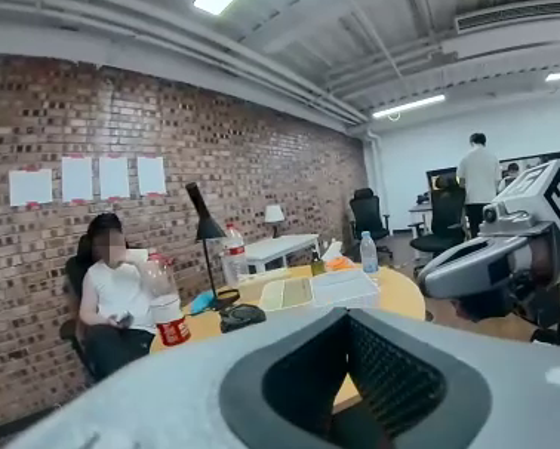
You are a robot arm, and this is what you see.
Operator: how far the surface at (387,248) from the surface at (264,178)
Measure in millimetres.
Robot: About 2308 mm.
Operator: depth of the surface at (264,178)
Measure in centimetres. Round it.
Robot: About 257 cm.
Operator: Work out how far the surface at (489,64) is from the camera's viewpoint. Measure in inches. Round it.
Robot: About 76 in.
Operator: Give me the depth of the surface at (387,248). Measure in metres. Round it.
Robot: About 3.40 m.
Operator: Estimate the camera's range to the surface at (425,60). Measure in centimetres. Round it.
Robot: About 181 cm.
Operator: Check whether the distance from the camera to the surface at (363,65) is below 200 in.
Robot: Yep.
